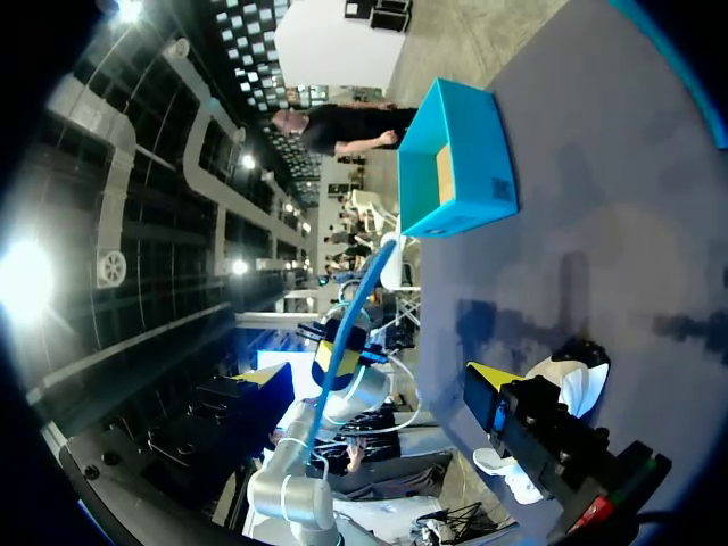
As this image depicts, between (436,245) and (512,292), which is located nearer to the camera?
(512,292)

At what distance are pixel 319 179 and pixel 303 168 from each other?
68.2 cm

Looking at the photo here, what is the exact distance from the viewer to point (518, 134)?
0.343m

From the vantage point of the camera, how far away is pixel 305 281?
7123 millimetres

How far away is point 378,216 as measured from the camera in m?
2.816

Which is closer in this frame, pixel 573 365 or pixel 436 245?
pixel 573 365

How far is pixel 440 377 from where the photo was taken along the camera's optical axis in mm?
758

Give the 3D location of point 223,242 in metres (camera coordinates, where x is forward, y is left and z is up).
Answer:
(5.498, 4.281, 1.009)

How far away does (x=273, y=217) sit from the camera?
6.977m

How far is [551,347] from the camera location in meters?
0.306

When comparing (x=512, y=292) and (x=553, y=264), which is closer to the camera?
(x=553, y=264)

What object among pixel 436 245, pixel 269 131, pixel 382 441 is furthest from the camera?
pixel 269 131

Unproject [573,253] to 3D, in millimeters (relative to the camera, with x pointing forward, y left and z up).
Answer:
(264, -283, 39)

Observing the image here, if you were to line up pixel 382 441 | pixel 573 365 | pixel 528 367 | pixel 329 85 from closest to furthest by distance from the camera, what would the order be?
pixel 573 365, pixel 528 367, pixel 382 441, pixel 329 85

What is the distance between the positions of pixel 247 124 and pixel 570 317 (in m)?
8.309

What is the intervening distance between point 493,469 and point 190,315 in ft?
20.535

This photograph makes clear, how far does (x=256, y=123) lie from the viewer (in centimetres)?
567.3

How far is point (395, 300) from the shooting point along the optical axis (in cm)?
282.8

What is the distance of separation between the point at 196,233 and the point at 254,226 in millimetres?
2358

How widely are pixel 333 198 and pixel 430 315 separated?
6595 mm

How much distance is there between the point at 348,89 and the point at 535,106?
6824mm

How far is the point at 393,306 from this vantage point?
2830mm

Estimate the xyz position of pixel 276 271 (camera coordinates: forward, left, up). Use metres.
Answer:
(6.998, 3.214, 0.263)
